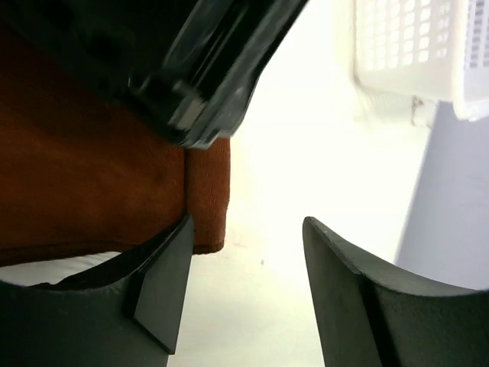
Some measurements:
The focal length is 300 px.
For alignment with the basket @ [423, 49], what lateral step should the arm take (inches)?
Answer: 5.6 inches to the right
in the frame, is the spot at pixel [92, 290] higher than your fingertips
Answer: no
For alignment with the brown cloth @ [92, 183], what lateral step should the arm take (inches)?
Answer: 3.0 inches to the left
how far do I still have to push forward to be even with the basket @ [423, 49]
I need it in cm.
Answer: 16.0 centimetres
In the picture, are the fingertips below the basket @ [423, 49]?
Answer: yes
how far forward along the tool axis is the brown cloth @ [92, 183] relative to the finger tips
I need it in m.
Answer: 0.012 metres
